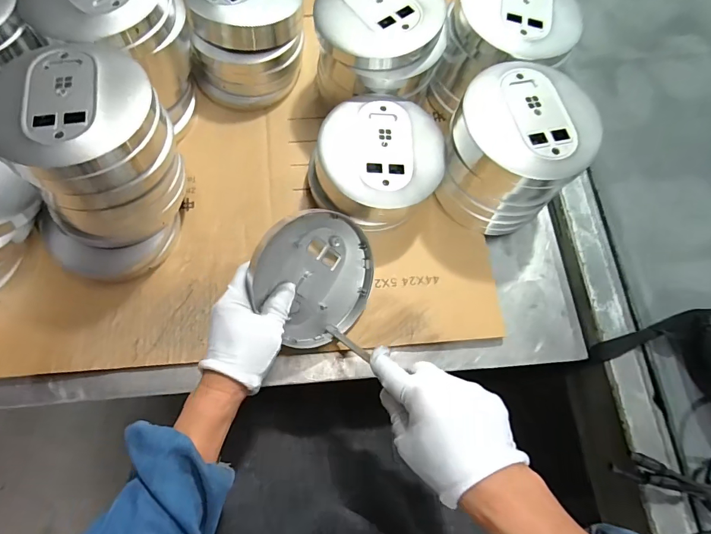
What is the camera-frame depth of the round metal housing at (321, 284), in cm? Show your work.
Edges: (310, 209), (310, 349)
Physical span parallel to the image plane ≈ 13.8 cm
Span in the image = 349 - 209 = 140 px
Focal length ≈ 410 px
Depth = focal length * physical span / span in the image = 410 * 13.8 / 140 = 40.4 cm
